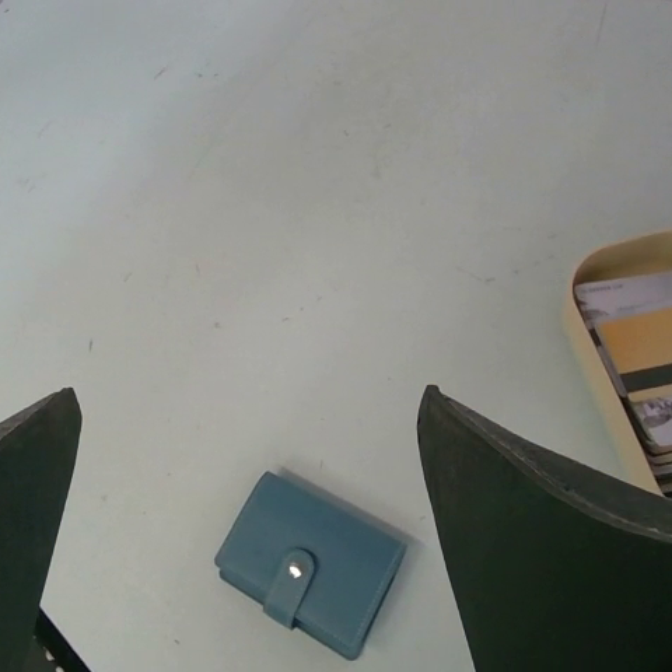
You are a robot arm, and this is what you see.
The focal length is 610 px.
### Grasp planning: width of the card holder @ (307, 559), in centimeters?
10.4 cm, roughly.

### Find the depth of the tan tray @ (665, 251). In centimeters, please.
It's roughly 38.8 cm from the lens.

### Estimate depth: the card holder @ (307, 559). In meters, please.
0.378 m from the camera.

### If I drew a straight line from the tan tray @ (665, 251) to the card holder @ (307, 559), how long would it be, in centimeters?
Approximately 30.5 cm.

